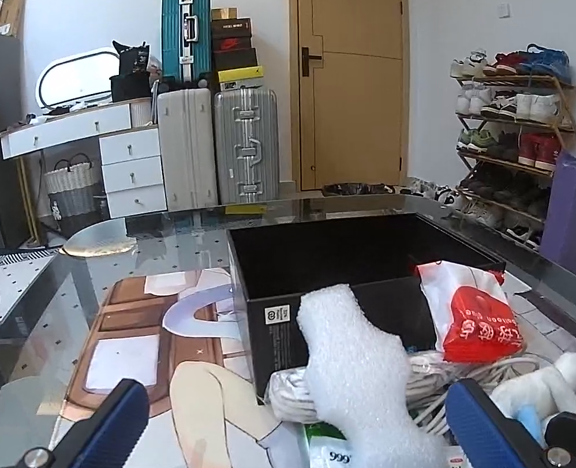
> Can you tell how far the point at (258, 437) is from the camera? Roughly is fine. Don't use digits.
One hundred sixty-nine millimetres.
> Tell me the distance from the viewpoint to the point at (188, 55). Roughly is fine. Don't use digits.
One thousand seven hundred eighteen millimetres.
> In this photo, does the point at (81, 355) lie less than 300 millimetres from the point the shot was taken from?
Yes.
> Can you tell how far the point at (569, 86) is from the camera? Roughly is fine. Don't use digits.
One thousand one hundred twelve millimetres.
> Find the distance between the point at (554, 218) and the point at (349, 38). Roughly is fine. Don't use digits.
One thousand eight hundred sixty-three millimetres.
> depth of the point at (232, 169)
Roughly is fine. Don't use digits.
One thousand nine hundred fifty-two millimetres.
